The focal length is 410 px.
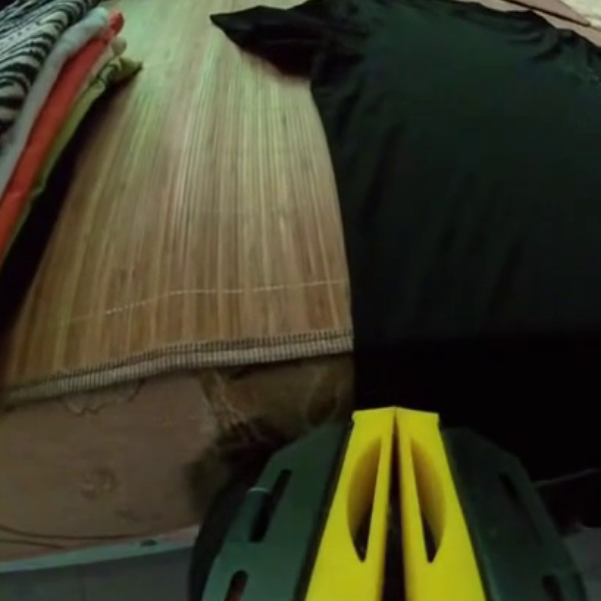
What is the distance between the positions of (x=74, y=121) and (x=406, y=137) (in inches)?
11.48

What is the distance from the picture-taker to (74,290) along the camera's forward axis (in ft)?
0.894

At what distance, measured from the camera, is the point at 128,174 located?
13.42 inches

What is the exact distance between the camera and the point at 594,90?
48.0 centimetres

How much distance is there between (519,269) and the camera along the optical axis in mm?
269

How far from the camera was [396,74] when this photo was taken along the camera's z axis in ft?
1.428

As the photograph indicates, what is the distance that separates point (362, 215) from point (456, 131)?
16.0 centimetres

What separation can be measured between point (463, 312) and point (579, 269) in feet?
0.374

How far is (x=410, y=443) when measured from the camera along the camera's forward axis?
10.2 centimetres

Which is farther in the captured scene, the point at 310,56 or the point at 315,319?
the point at 310,56

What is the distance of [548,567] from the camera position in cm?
5.6

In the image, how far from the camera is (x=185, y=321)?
245 mm

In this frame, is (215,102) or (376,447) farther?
(215,102)

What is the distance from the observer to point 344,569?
0.212 feet

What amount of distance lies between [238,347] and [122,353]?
0.231 feet

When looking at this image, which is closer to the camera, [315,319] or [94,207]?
[315,319]

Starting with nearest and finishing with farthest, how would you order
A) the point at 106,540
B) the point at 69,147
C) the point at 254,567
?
the point at 254,567, the point at 106,540, the point at 69,147

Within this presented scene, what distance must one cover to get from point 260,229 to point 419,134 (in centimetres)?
18.0

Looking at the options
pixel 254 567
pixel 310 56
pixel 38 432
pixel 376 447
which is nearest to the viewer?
pixel 254 567

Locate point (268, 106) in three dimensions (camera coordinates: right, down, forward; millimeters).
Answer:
(-37, -189, 397)

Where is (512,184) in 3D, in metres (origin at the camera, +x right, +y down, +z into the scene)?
(0.172, -0.109, 0.326)

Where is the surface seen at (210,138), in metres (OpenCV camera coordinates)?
(-0.080, -0.142, 0.360)

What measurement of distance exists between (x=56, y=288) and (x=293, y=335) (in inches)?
6.85
